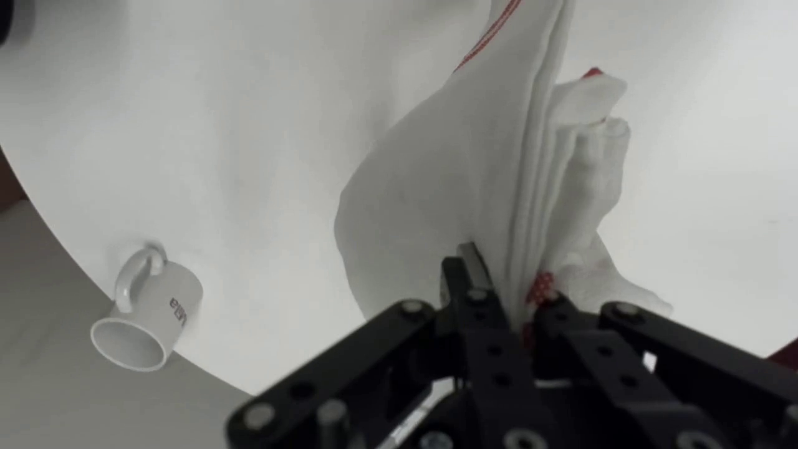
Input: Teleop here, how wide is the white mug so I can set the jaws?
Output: 8.4 centimeters
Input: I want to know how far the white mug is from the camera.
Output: 52.3 centimeters
